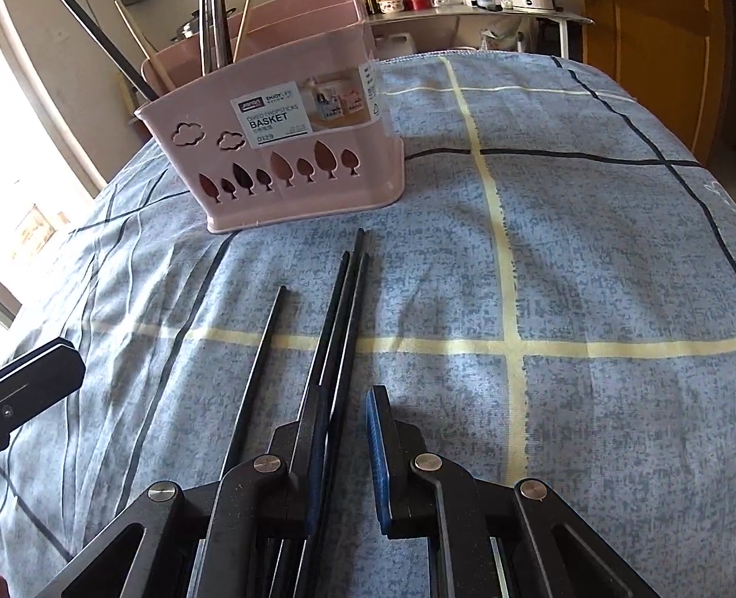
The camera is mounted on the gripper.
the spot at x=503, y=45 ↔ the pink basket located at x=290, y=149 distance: 1400 mm.
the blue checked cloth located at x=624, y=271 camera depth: 133 mm.
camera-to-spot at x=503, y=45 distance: 1025 mm.
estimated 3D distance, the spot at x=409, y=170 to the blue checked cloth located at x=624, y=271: 148 mm.
